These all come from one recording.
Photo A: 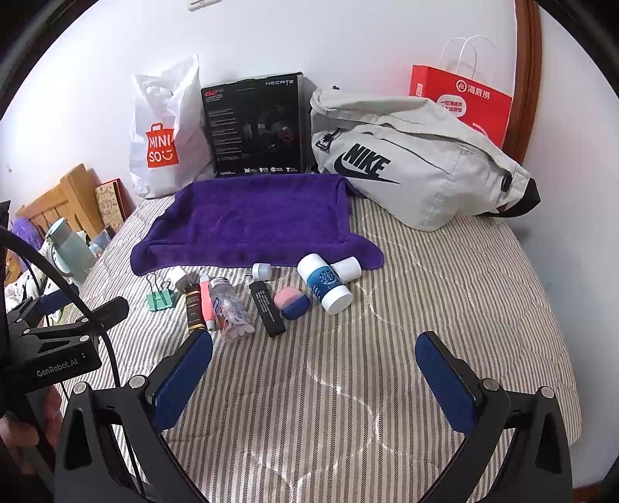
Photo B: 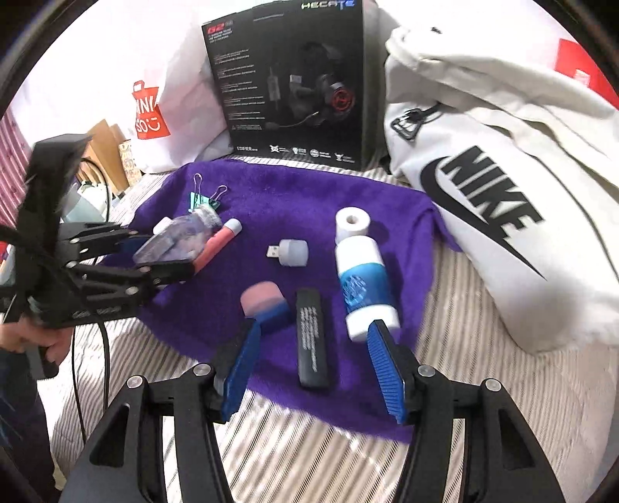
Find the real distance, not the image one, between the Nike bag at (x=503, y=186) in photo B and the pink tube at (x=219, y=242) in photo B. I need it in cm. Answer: 25.7 centimeters
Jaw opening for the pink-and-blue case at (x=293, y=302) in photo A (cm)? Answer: 3.6 centimeters
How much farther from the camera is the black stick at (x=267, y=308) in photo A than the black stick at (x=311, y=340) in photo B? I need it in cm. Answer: 11.1 centimeters
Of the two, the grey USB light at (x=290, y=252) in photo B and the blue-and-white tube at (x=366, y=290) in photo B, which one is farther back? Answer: The grey USB light
